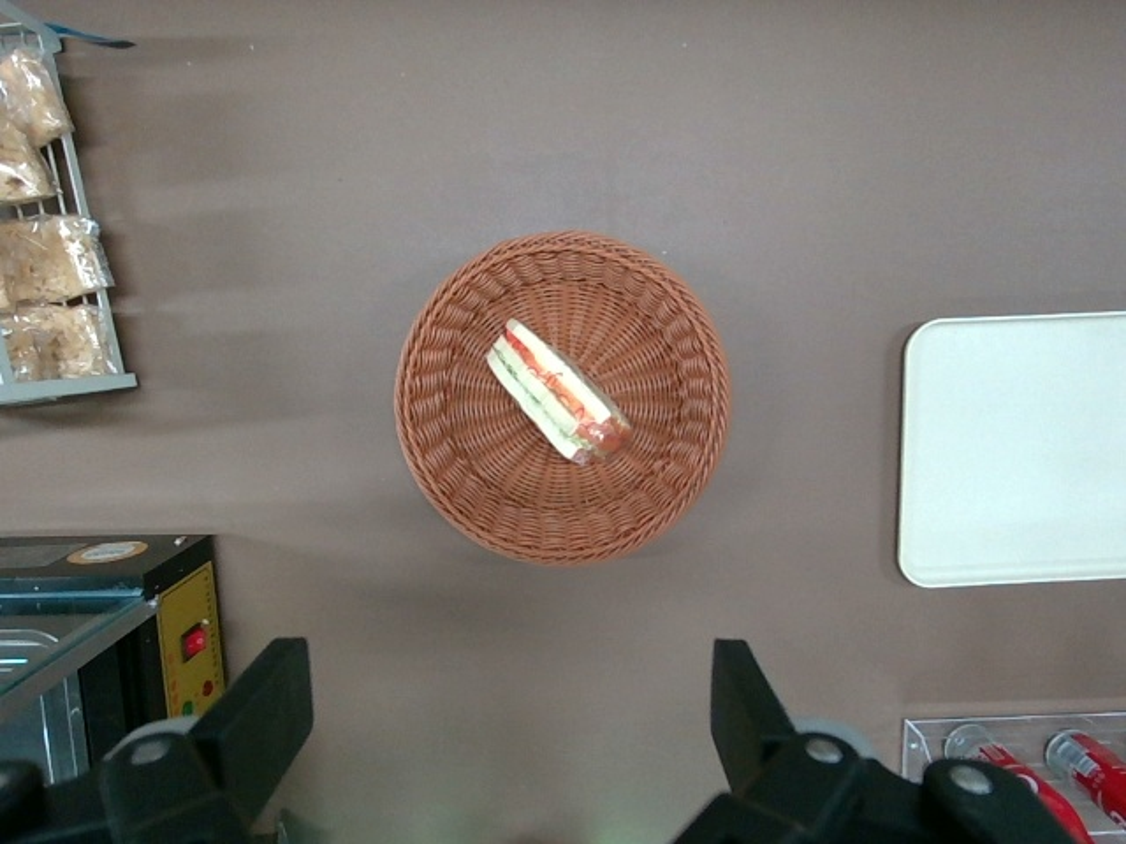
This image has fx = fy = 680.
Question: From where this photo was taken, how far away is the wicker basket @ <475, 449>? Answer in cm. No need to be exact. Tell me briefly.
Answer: From the lens, the wicker basket @ <475, 449> is about 61 centimetres away.

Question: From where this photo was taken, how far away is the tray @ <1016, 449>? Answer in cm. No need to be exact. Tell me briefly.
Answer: From the lens, the tray @ <1016, 449> is about 63 centimetres away.

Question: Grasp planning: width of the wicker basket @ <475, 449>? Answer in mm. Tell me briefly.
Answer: The real width of the wicker basket @ <475, 449> is roughly 273 millimetres.

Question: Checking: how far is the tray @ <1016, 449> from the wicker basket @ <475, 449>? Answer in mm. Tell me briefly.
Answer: The vector from the tray @ <1016, 449> to the wicker basket @ <475, 449> has a length of 502 millimetres.

